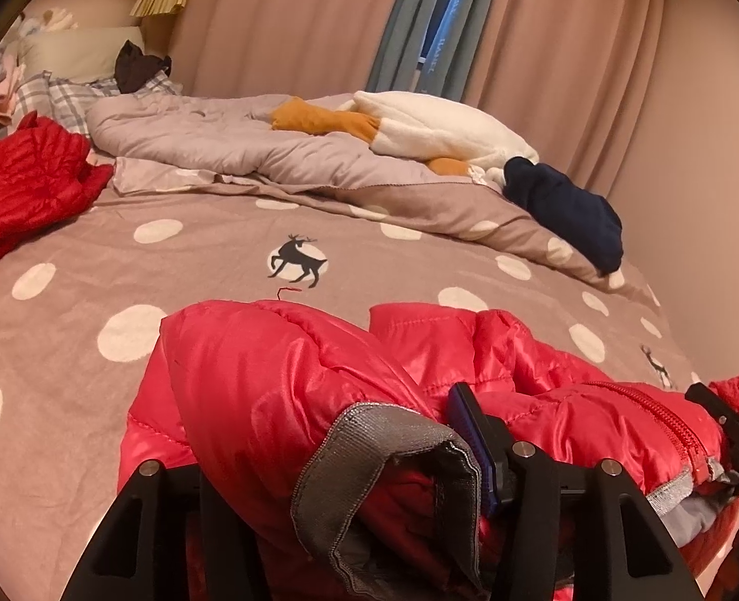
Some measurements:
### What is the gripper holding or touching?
It appears to be touching or holding a shiny red puffy garment with a grey lining or trim.

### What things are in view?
A bed with patterned bedding, red puffy garments, a white and orange plush-like item, a dark navy bundle, a pillow, curtains and a black gripper are in view.

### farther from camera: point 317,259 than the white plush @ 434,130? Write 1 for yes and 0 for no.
0

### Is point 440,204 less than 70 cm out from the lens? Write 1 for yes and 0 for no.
1

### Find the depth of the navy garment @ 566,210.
51.8 cm

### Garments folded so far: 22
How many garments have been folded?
22 garments

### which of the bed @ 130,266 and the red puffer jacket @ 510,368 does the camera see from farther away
The bed

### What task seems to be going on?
Someone or a robot seems to be handling clothing on a bed, perhaps to fold or tidy it.

